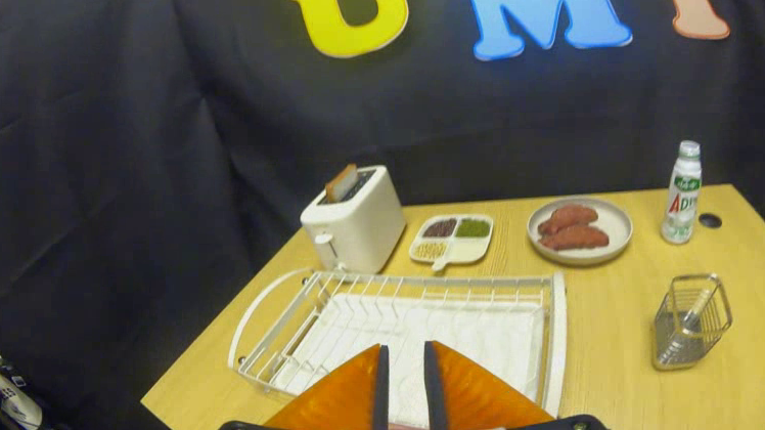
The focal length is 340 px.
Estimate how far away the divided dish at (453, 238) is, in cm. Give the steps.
Real span ≈ 15.8 cm
Edges: (411, 243), (489, 243)
Apparent span = 489 - 411 = 78 px
Distance = focal length · real span / apparent span = 340 · 15.8 / 78 = 68.9 cm
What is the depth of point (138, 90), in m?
0.637
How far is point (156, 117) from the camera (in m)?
0.711
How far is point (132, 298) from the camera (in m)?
0.631
